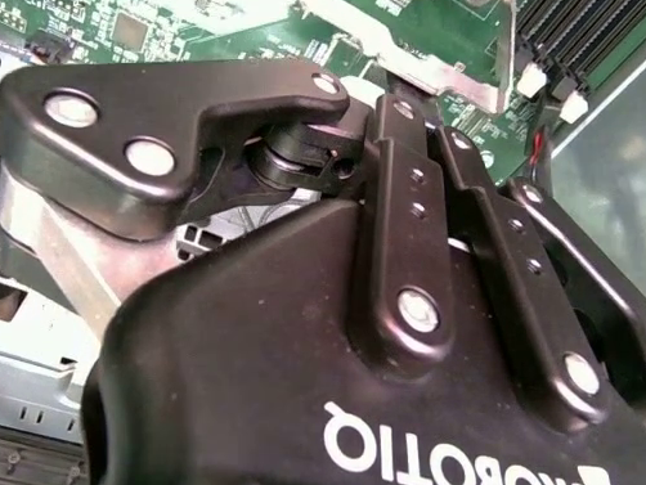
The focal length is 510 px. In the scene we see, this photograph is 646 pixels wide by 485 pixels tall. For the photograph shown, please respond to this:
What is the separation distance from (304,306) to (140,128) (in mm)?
41

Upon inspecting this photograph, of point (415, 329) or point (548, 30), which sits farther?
point (548, 30)

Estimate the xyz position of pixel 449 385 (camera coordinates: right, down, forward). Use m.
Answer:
(0.019, 0.022, 0.077)

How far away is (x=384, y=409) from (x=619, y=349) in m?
0.066

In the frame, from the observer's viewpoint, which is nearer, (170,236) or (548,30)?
(170,236)

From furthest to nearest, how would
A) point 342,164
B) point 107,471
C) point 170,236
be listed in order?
point 342,164, point 170,236, point 107,471

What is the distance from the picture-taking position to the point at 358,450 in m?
0.063

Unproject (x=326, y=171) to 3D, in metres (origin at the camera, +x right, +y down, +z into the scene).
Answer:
(0.001, -0.019, 0.135)

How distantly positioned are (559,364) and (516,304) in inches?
0.53

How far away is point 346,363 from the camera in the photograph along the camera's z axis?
72mm

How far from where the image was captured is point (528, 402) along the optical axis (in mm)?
80

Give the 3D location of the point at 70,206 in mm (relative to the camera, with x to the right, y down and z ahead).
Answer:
(-41, -6, 83)

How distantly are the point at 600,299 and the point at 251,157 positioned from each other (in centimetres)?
8.9

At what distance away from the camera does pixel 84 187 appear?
80 millimetres

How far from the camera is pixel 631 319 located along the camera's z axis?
10.6 cm

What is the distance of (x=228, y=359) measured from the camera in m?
0.064

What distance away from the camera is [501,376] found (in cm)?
8.3

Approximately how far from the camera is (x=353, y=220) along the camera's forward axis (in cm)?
9.6

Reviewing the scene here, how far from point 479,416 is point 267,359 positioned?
0.109ft

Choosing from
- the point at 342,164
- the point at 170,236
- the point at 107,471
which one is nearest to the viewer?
the point at 107,471

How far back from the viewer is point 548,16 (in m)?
0.173

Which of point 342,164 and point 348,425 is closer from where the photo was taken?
point 348,425
